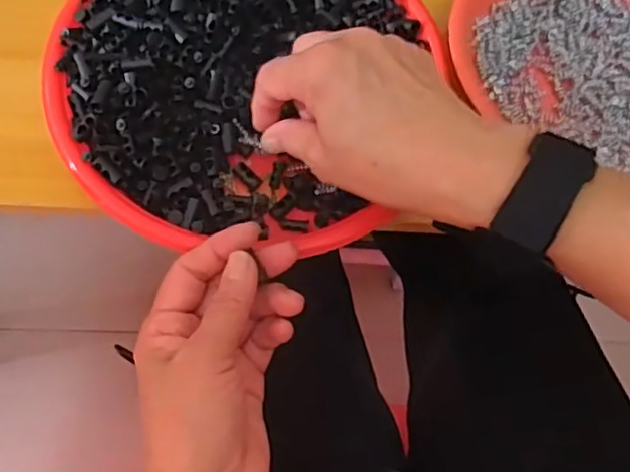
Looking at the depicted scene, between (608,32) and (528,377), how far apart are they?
251 millimetres

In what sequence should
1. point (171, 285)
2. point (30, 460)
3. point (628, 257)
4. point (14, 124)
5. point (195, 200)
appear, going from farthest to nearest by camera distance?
point (30, 460) → point (14, 124) → point (195, 200) → point (171, 285) → point (628, 257)

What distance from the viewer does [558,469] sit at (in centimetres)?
48.1

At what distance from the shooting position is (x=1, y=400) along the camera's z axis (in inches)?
31.92

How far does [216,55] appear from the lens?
0.383m

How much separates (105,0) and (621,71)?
1.088 feet

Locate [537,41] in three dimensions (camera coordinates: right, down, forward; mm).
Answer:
(143, -127, 436)

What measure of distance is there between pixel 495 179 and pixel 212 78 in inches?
7.38

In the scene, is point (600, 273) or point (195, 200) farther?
point (195, 200)

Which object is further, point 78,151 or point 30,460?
point 30,460

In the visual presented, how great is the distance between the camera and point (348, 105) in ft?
0.951

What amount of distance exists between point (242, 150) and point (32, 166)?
0.431 ft

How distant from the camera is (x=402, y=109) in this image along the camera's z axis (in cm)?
28.6

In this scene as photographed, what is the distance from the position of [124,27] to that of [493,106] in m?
0.230

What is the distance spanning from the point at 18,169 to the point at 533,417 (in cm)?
40.4

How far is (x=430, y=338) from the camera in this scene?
0.531 m

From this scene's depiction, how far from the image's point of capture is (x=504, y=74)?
417 millimetres

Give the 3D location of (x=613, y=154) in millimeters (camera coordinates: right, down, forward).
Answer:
(178, -49, 409)

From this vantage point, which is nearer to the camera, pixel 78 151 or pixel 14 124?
pixel 78 151

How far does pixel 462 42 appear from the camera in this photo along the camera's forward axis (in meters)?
0.406

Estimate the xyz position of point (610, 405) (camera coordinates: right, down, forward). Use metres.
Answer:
(0.210, 0.121, 0.487)

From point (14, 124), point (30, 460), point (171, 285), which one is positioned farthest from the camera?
point (30, 460)

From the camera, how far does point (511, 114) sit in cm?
41.2
